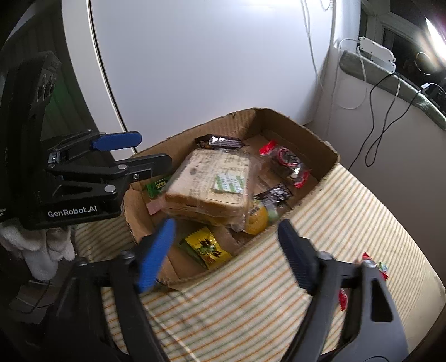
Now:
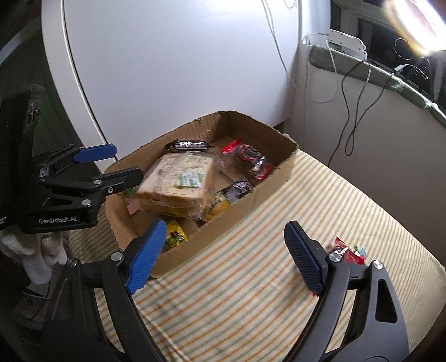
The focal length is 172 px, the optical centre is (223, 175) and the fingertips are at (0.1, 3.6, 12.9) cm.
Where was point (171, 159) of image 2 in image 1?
[204, 156]
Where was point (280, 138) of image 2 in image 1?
[321, 146]
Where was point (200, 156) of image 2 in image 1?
[238, 157]
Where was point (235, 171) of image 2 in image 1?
[270, 175]
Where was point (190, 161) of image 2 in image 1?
[229, 162]
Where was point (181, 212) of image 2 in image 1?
[218, 221]
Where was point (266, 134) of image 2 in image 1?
[305, 139]
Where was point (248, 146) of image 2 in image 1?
[286, 149]
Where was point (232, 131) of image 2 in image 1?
[264, 130]
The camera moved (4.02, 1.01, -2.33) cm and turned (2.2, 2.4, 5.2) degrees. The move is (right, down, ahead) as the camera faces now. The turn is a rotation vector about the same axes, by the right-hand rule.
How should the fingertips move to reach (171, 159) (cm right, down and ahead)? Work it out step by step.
Same point in image 1: (204, 156)
Lens distortion: too large to triangulate
Estimated depth ≈ 23.7 cm
Right of the camera ≈ -7.4 cm
Down from the camera ≈ -2.3 cm
From the fingertips = (right, down, depth) - fingertips = (-7.4, -2.3, 23.7) - (0.1, 3.6, 12.9) = (-7.5, -5.9, 10.8) cm
Between the fingers? no
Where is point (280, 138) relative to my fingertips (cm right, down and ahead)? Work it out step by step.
Same point in image 1: (321, 146)
Lens distortion: too large to triangulate
Estimated depth ≈ 24.5 cm
Right of the camera ≈ 8.6 cm
Down from the camera ≈ -5.6 cm
From the fingertips = (right, down, depth) - fingertips = (8.6, -5.6, 24.5) - (0.1, 3.6, 12.9) = (8.5, -9.2, 11.6) cm
Between the fingers? no
